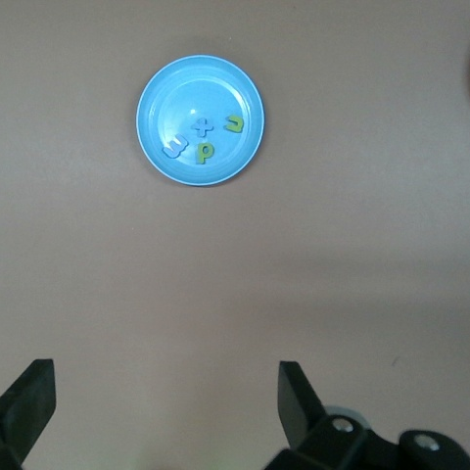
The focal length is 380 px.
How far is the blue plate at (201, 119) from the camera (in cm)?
58.3
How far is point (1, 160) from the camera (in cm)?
63.4
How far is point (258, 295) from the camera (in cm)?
63.9
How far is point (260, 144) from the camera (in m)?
0.615
